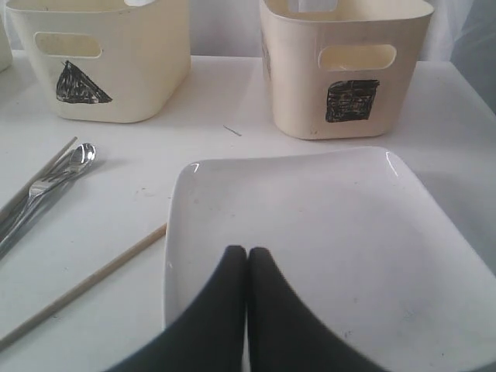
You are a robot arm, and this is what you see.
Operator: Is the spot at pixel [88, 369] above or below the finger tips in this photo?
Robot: Below.
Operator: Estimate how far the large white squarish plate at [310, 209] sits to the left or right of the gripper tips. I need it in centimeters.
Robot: 6.4 cm to the right.
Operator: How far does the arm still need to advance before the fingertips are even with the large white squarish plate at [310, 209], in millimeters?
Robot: 231 mm.
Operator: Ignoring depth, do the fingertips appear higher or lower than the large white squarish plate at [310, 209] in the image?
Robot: Lower.
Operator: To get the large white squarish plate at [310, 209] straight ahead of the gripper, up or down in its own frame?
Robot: Down.
